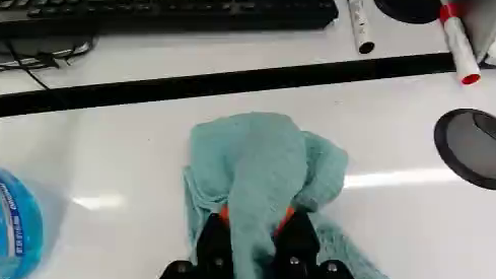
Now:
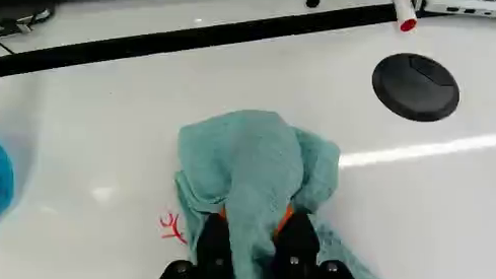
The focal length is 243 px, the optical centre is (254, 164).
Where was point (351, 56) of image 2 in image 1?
[409, 109]
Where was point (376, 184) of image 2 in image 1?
[448, 263]
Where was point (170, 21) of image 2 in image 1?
[215, 62]
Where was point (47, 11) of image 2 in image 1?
[85, 45]
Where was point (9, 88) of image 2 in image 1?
[42, 127]
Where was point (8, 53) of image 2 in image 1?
[42, 88]
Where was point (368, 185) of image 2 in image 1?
[439, 264]
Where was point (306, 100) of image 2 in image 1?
[364, 159]
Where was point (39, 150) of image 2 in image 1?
[72, 202]
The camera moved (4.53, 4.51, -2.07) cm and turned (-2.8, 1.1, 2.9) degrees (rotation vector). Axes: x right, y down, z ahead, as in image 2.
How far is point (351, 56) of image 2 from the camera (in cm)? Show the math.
Match in image 1: (409, 109)
Lens distortion: small
Corrected for the turn = (409, 109) rotated by (2.8, -1.1, -2.9) degrees = (401, 89)
Disparity in x = 401 − 351 = 50 px
Pixels from centre = 401 − 254 = 147 px
Depth = (focal length × move right − pixels from centre × move ahead) ÷ disparity = (243 × 4.53 − 147 × (-2.07)) ÷ 50 = (1100.79 − (-304.29)) ÷ 50 = 1405.08 ÷ 50 = 28.1 cm
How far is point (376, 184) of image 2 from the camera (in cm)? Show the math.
Match in image 1: (448, 263)
Lens distortion: small
Corrected for the turn = (448, 263) rotated by (2.8, -1.1, -2.9) degrees = (442, 239)
Disparity in x = 442 − 376 = 66 px
Pixels from centre = 442 − 254 = 188 px
Depth = (focal length × move right − pixels from centre × move ahead) ÷ disparity = (243 × 4.53 − 188 × (-2.07)) ÷ 66 = (1100.79 − (-389.16)) ÷ 66 = 1489.95 ÷ 66 = 22.6 cm
